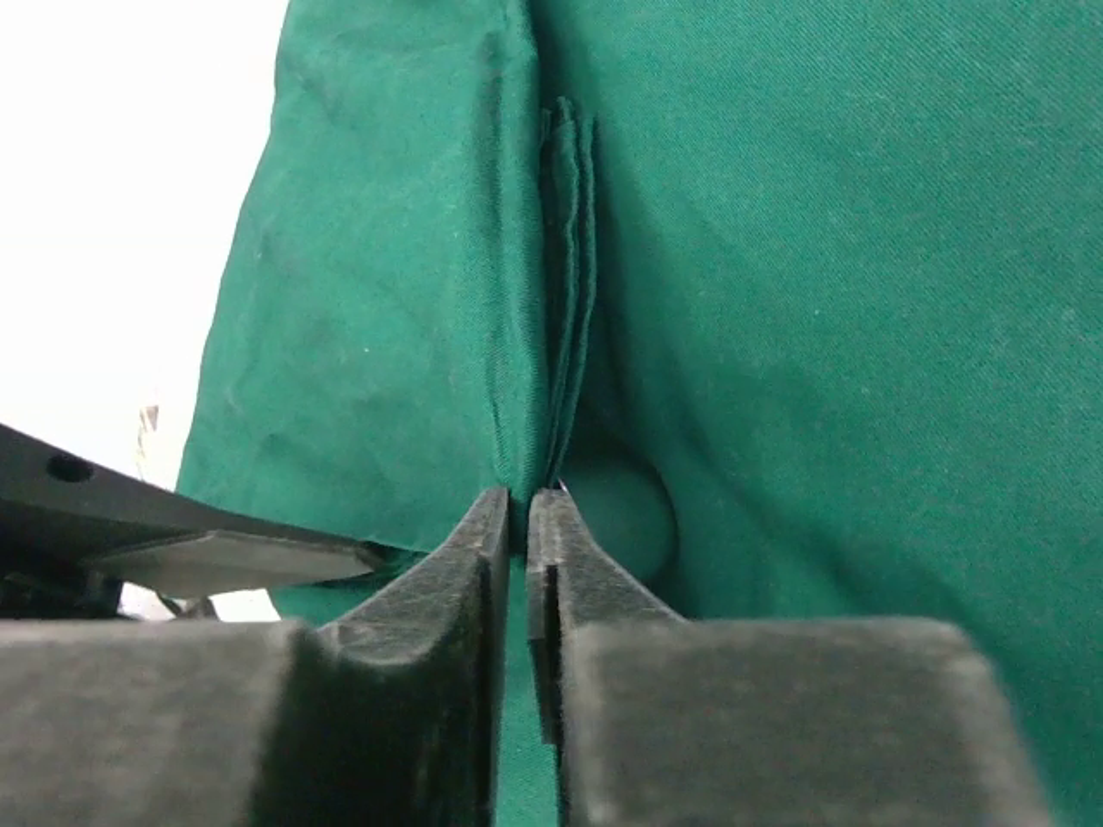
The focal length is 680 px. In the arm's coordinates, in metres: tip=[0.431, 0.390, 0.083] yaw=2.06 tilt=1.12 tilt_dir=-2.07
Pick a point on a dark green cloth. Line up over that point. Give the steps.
Dark green cloth: at (802, 224)
Going straight down, the gripper lands at: (677, 478)
Gap right in the image ≈ 0.037 m
Gap up in the image ≈ 0.063 m
Image right, in the arm's axes = (cos(yaw), sin(yaw)) = (cos(2.06), sin(2.06)) = (-0.470, 0.883)
Image up, in the arm's axes = (-sin(yaw), cos(yaw)) = (-0.883, -0.470)
Move = gap right × image right + gap up × image up = 0.037 × (-0.470, 0.883) + 0.063 × (-0.883, -0.470) = (-0.073, 0.003) m
Goal = tip + move = (0.431, 0.390) + (-0.073, 0.003) = (0.358, 0.393) m
Length of the move = √((-0.073)² + 0.003²) = 0.073 m
Lined up before moving (within 0.02 m)? 0.073 ≥ 0.02, so no
